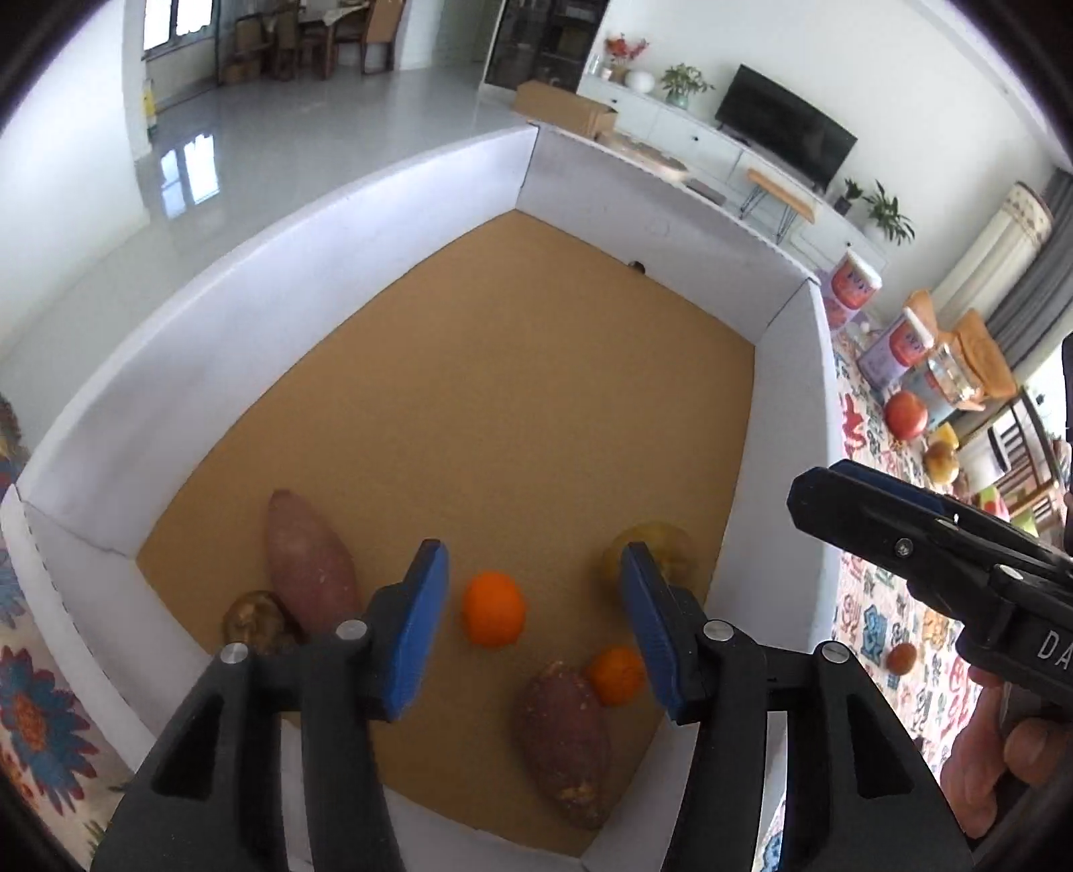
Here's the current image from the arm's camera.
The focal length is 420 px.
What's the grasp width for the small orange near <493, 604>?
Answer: The real width of the small orange near <493, 604> is roughly 2.8 cm.
